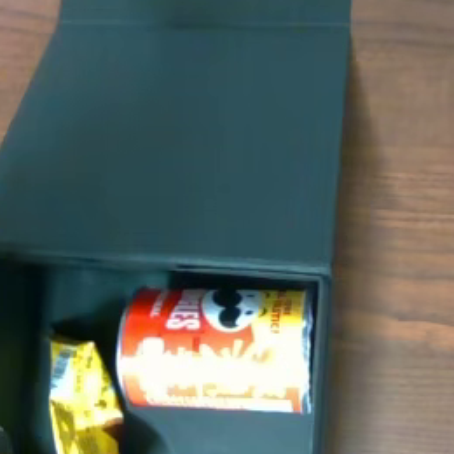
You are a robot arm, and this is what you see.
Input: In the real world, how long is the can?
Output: 98 mm
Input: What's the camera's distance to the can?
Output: 292 mm
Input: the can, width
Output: 62 mm
